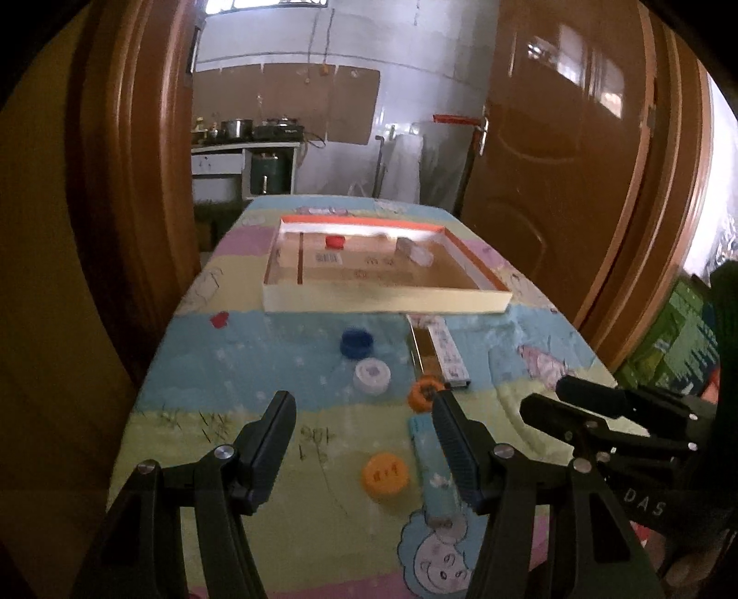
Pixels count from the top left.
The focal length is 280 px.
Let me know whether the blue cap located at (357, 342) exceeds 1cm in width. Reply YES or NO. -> YES
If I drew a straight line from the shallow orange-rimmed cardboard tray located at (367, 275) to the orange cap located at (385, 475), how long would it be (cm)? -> 25.5cm
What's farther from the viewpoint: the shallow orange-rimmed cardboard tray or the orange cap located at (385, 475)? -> the shallow orange-rimmed cardboard tray
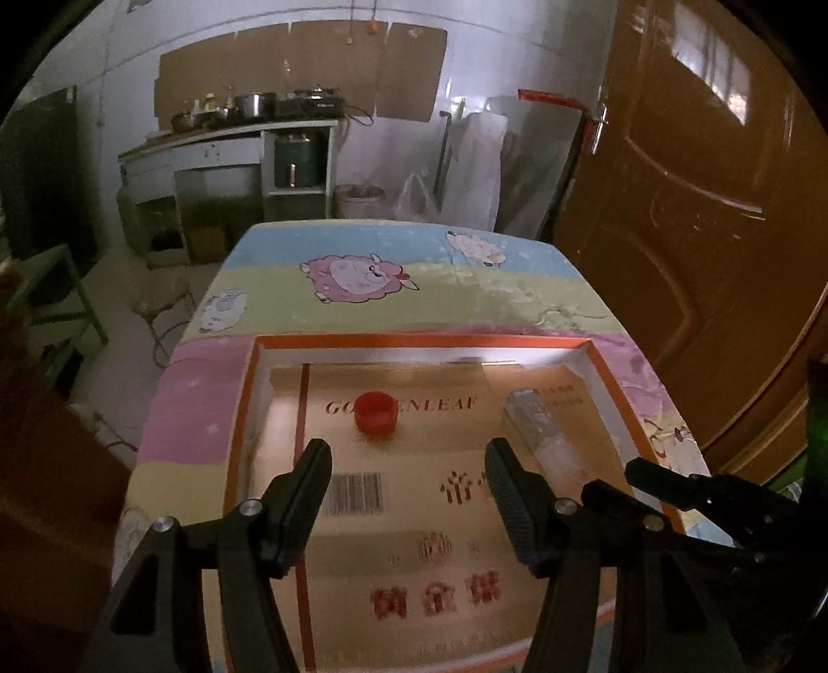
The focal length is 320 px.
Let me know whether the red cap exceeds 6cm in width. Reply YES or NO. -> NO
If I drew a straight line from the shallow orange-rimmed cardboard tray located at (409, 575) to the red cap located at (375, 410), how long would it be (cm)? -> 10.9cm
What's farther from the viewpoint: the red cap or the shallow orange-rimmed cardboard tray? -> the red cap
